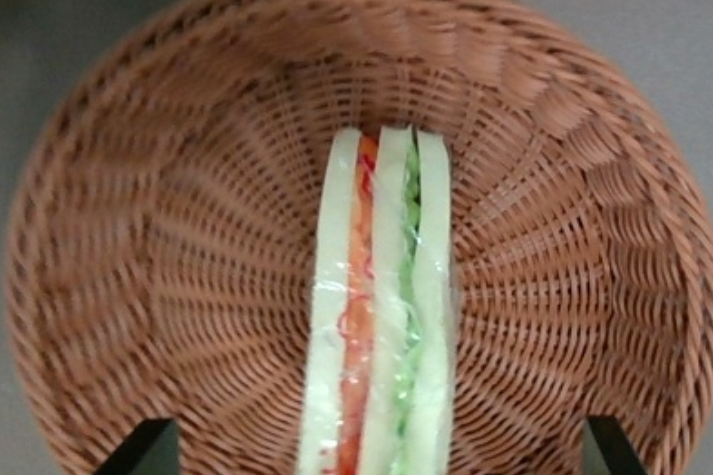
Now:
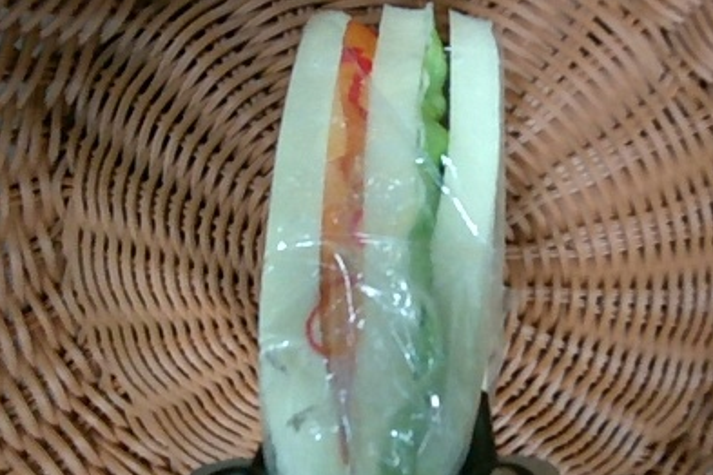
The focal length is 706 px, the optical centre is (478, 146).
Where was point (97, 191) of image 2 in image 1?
[170, 270]
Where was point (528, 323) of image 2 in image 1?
[473, 316]
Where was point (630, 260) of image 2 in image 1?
[531, 263]
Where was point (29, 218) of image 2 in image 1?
[128, 295]
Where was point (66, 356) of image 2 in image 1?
[163, 386]
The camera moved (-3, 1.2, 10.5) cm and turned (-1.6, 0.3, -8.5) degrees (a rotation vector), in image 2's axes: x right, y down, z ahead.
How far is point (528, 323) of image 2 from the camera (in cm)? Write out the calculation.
Same point in image 1: (473, 316)
Lens distortion: small
With the camera's turn undone = (473, 316) rotated by (1.6, -0.3, 8.5) degrees = (446, 293)
Parallax in x = 446 - 528 = -82 px
Pixels from centre = 446 - 478 = -32 px
Depth = (focal length * move right - pixels from centre * move ahead) / parallax = (706 * (-3) - (-32) * 10.5) / (-82) = (-2118 - (-336)) / (-82) = -1782 / (-82) = 21.7 cm
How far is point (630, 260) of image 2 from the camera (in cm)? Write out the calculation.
Same point in image 1: (531, 263)
Lens distortion: small
With the camera's turn undone = (531, 263) rotated by (1.6, -0.3, 8.5) degrees = (511, 249)
Parallax in x = 511 - 630 = -119 px
Pixels from centre = 511 - 478 = 33 px
Depth = (focal length * move right - pixels from centre * move ahead) / parallax = (706 * (-3) - 33 * 10.5) / (-119) = (-2118 - 346.5) / (-119) = -2464.5 / (-119) = 20.7 cm
